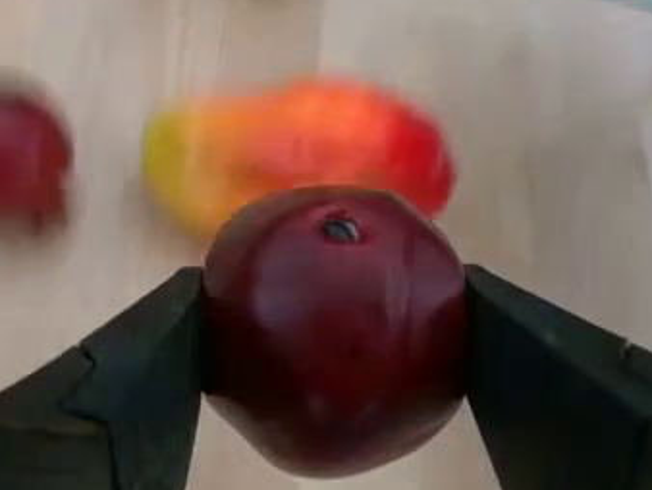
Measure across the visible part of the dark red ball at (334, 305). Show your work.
True size ≈ 4.6 cm
Edges: (334, 188), (334, 477)
Size in pixels = 477 - 188 = 289 px
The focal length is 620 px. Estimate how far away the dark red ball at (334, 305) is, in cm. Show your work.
Depth = focal length × true size / size in pixels = 620 × 4.6 / 289 = 9.9 cm
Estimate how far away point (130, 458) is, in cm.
6.4
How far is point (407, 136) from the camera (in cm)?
23.3
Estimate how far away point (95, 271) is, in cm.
23.1
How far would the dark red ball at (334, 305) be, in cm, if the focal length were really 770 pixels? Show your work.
Depth = focal length × true size / size in pixels = 770 × 4.6 / 289 = 12.3 cm
